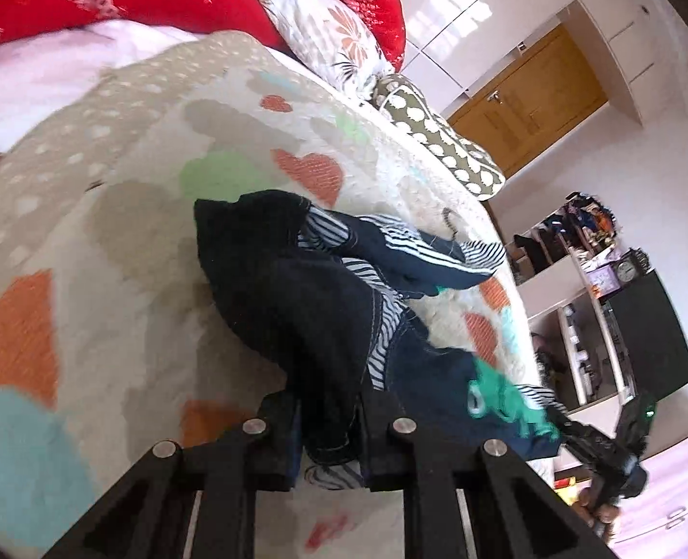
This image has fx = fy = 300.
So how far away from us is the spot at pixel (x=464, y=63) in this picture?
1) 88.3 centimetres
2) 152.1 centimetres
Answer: 2
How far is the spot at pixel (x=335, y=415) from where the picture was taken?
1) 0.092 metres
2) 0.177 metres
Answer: 1
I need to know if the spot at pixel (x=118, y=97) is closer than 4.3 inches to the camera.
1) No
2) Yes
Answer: 1
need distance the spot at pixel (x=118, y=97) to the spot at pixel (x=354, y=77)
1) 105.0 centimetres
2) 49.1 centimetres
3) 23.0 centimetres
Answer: 2
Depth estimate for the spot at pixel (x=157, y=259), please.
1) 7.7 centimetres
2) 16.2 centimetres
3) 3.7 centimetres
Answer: 2
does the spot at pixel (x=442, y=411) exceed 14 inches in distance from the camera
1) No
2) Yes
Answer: 1
